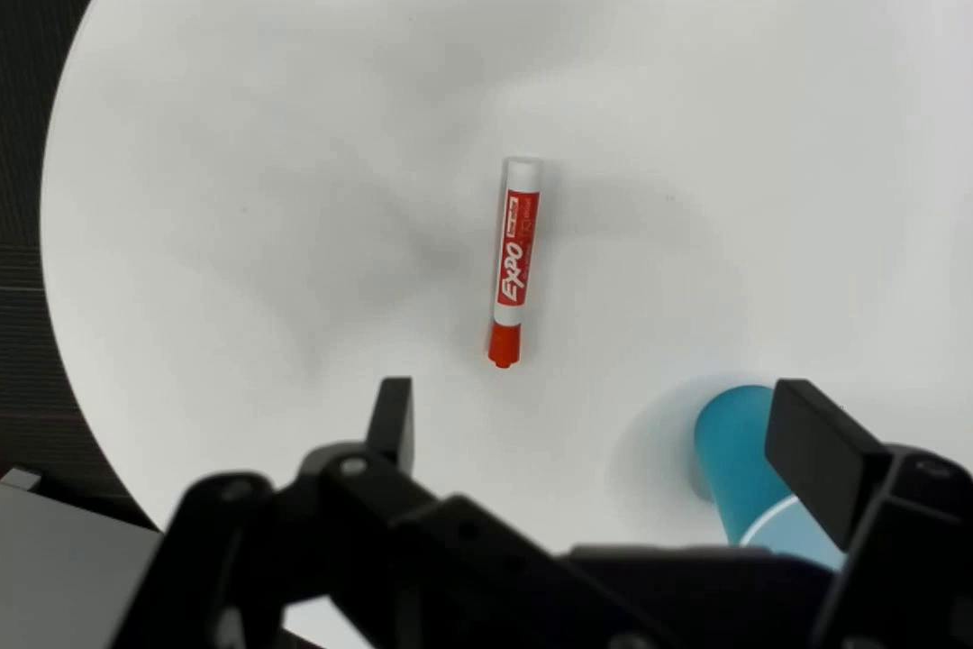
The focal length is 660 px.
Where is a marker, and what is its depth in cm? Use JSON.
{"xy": [518, 261], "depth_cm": 35.5}
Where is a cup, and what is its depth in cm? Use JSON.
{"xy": [740, 452], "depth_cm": 36.6}
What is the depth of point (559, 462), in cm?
42.9
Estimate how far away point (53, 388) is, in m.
1.174
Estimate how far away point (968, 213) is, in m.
0.363
